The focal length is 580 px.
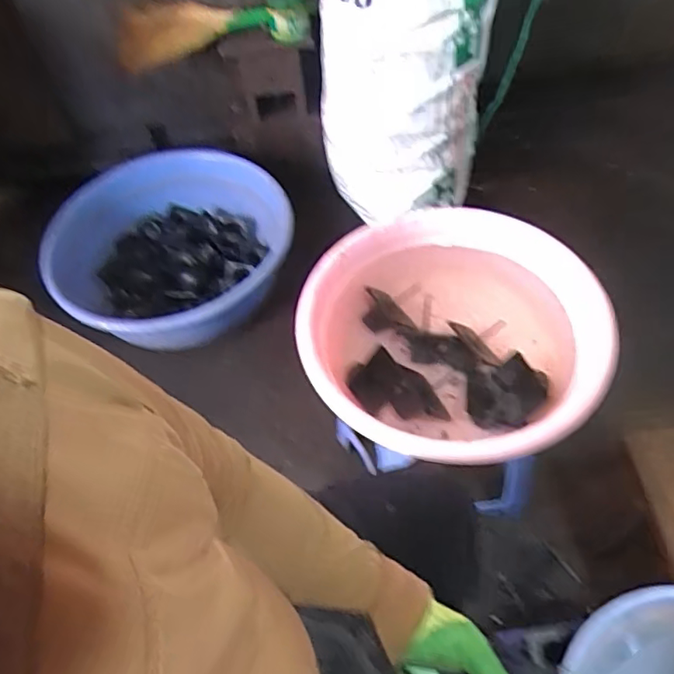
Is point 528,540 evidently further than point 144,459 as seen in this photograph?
Yes

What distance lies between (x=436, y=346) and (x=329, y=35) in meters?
0.890

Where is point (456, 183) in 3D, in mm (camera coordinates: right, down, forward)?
(324, -417, 1589)

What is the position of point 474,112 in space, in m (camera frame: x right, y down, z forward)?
(0.354, -0.577, 1.502)

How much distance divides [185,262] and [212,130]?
450 mm

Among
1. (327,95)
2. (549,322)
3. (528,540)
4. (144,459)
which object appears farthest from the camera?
(327,95)

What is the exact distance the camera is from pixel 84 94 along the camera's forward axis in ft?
6.030

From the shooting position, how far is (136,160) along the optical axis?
189.4 cm

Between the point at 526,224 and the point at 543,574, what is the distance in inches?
26.42

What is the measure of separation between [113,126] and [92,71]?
0.570ft

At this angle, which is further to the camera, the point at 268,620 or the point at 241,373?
the point at 241,373

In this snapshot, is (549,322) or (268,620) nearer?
(268,620)

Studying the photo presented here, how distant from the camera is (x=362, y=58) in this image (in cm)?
134.7

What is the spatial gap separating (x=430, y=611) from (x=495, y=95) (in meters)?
1.256

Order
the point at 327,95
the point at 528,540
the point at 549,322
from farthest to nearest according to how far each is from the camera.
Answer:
the point at 327,95 → the point at 528,540 → the point at 549,322

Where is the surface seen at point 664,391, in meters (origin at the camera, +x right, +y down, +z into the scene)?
(0.786, 0.132, 1.405)

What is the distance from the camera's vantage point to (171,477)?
0.830 ft

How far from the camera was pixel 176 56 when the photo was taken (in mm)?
1688

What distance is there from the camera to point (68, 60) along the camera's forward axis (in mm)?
1769

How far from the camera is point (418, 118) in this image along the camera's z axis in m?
1.385

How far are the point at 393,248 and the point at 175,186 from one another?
1.082 meters

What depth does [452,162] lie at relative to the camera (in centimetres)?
152.1

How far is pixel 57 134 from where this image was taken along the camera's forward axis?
1.964 m
